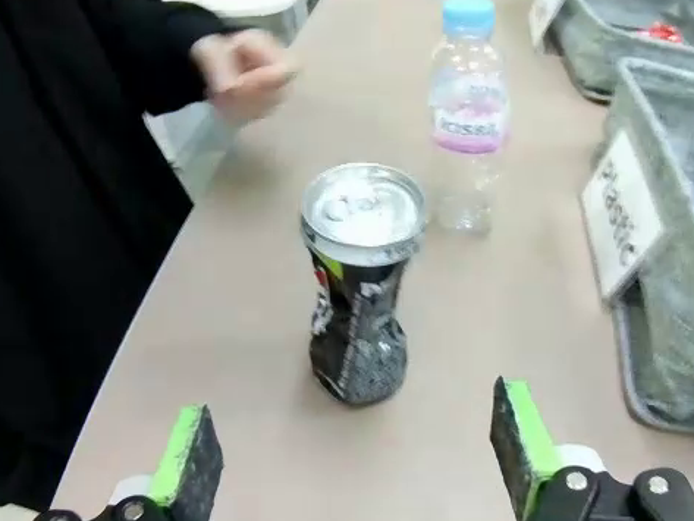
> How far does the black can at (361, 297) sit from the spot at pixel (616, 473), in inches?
Straight line: 7.2 inches.
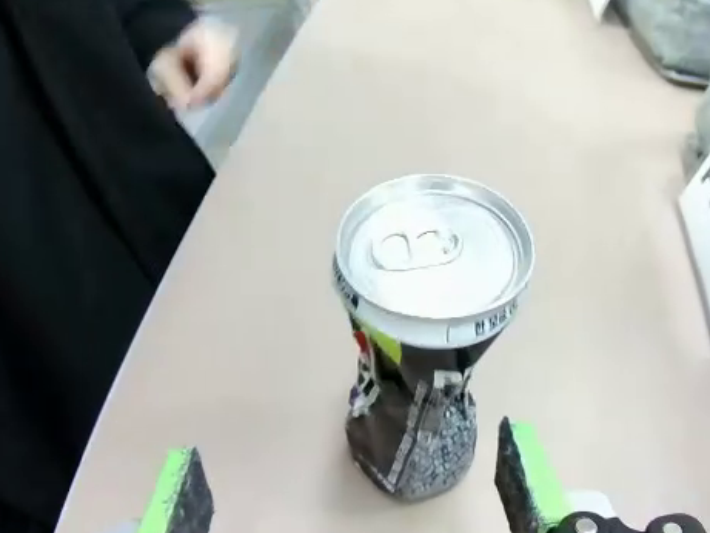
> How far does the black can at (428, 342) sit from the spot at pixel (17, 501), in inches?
Straight line: 12.1 inches.
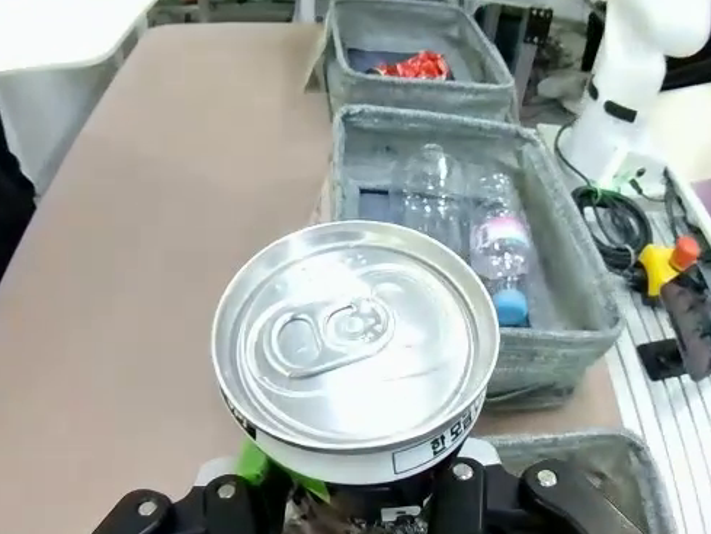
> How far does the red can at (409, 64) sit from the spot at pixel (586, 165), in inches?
Straight line: 14.2 inches.
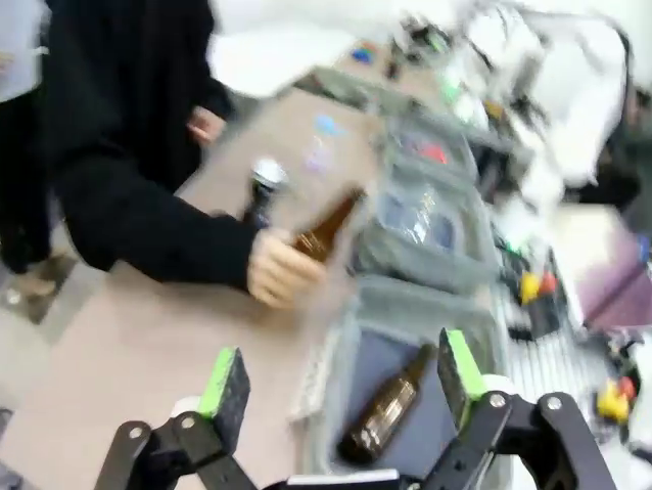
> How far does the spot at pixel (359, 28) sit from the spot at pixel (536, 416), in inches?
Straight line: 137.5 inches.
